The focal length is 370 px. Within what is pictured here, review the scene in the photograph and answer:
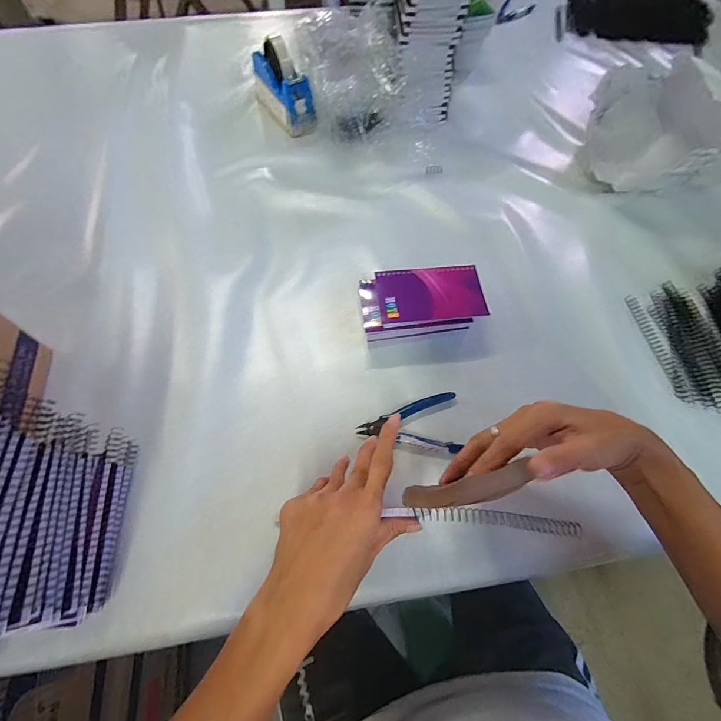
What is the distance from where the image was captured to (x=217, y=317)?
49.9 centimetres

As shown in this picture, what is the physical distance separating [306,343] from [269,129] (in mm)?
511

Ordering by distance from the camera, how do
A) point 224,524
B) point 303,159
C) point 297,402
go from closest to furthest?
point 224,524 < point 297,402 < point 303,159

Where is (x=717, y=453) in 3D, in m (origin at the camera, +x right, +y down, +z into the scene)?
(0.389, 0.102, 0.399)

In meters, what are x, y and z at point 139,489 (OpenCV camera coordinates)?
(-0.232, 0.136, 0.385)

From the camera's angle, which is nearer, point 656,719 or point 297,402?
point 297,402

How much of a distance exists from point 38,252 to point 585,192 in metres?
0.89

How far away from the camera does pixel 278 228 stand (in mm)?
571

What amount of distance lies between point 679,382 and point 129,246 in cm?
76.3

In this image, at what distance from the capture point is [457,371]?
0.45 metres

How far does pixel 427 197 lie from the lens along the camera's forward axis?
24.09 inches

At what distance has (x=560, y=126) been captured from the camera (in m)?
0.68

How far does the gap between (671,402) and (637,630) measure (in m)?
0.93

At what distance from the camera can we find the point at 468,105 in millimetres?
743

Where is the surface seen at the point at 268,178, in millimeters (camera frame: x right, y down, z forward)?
(-157, -309, 622)

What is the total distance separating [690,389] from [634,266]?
0.647 ft

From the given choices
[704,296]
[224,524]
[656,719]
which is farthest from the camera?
[656,719]

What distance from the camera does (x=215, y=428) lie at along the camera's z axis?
0.41 meters

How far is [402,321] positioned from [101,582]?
15.46 inches

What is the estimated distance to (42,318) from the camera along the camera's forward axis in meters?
0.50

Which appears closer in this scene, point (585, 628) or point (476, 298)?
point (476, 298)

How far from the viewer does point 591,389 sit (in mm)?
427
